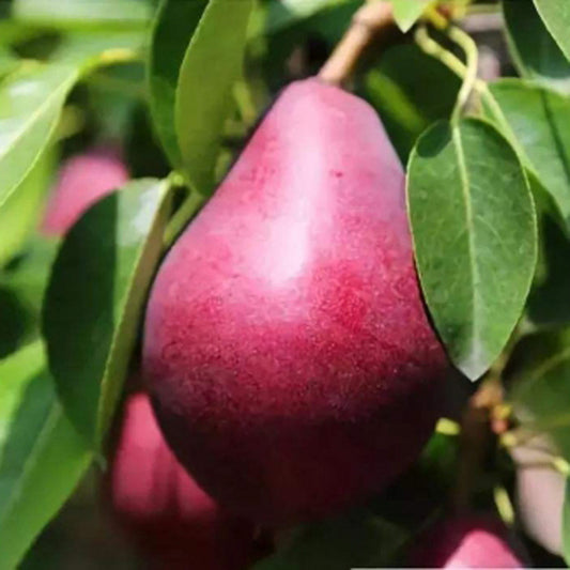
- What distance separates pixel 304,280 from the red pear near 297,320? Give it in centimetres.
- 0.9cm
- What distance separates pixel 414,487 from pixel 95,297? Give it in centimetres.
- 9.3cm
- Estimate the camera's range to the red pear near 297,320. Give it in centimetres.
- 58.9cm
